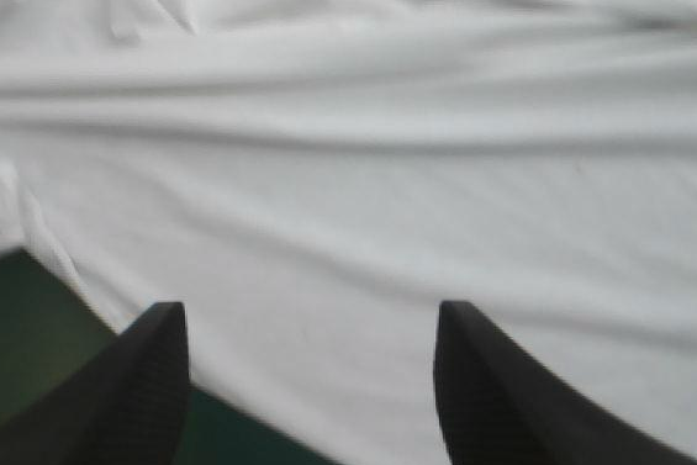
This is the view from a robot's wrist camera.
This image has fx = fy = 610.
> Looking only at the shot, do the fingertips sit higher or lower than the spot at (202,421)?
Higher.
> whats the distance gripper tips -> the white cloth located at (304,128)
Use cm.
Around 19.8 centimetres.
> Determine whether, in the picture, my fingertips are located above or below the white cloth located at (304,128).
Below.
